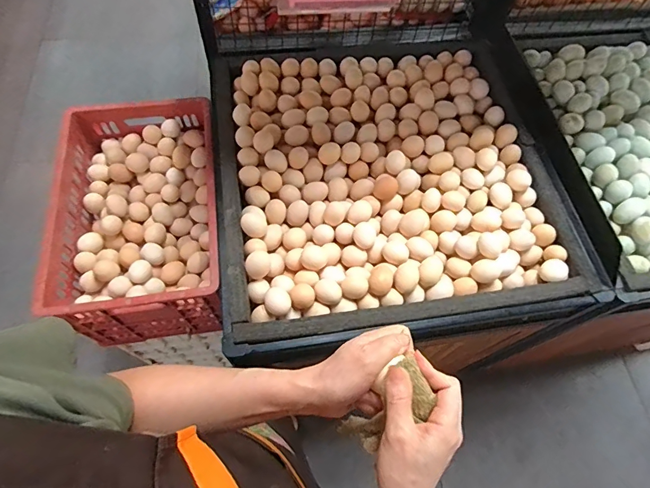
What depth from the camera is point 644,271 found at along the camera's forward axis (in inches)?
30.20

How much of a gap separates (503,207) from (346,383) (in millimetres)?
601

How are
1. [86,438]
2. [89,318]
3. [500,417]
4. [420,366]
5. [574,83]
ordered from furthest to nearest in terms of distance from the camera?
[500,417], [574,83], [89,318], [420,366], [86,438]

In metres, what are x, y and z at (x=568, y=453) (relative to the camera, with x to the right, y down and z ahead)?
(0.815, 0.702, 1.364)

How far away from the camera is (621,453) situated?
53.66 inches

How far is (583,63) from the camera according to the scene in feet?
3.222

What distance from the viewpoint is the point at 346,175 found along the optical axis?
0.887 meters

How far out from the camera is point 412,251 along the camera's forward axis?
768 mm

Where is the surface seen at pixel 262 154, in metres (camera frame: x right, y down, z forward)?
(-0.128, -0.182, 0.831)

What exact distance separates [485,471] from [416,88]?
1295 mm

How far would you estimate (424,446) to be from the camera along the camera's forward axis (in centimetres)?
34.0

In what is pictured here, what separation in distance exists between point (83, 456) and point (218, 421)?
189mm

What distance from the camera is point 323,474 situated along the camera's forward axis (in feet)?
4.376

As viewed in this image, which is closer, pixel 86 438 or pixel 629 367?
pixel 86 438

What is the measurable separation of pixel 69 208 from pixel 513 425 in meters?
1.523

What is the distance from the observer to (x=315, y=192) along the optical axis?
846 millimetres

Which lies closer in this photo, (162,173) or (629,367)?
(162,173)

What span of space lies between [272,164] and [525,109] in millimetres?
578

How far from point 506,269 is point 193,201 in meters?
0.680

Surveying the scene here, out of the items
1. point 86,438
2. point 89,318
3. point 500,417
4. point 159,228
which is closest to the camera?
point 86,438

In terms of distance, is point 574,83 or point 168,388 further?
point 574,83

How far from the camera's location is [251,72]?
917 millimetres

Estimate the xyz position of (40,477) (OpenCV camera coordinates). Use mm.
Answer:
(-140, 115, 200)
